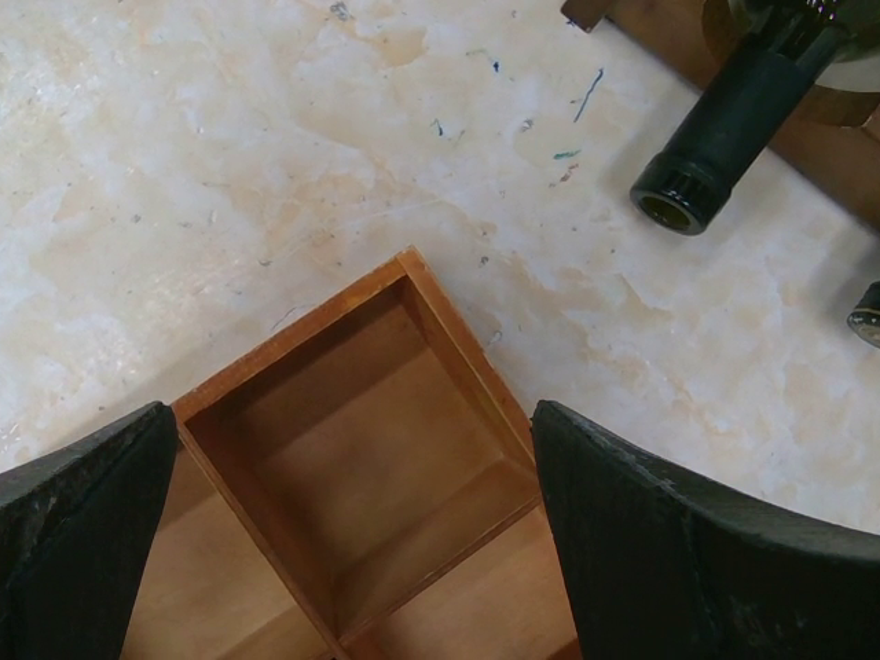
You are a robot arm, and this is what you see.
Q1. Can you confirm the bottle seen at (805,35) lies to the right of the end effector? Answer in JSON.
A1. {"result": true}

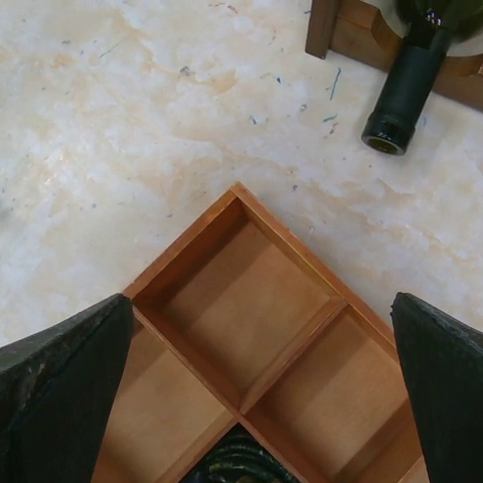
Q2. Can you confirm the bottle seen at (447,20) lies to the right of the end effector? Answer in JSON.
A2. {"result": true}

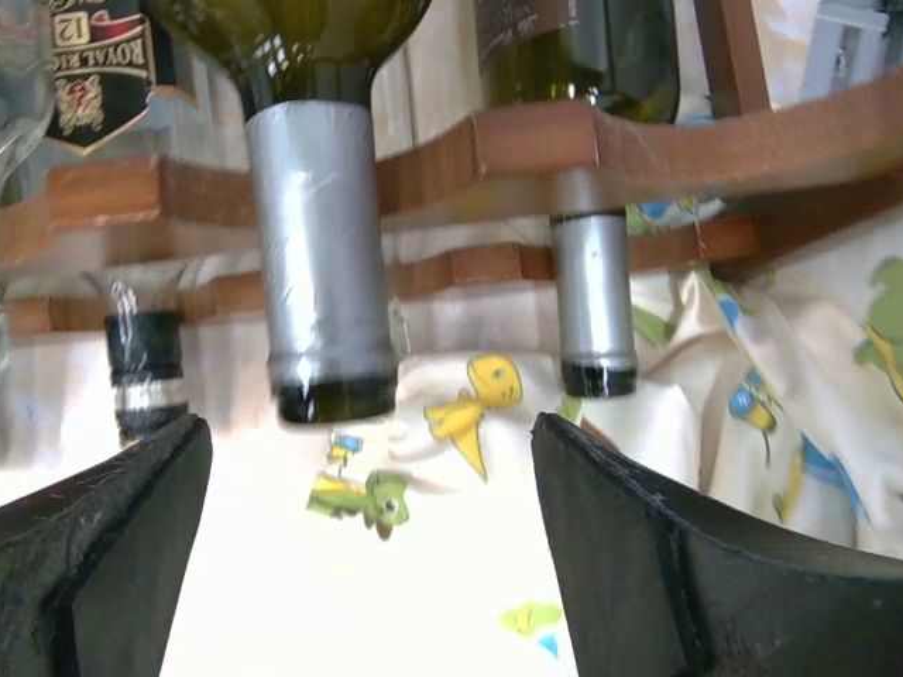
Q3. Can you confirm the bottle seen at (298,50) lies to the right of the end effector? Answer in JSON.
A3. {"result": false}

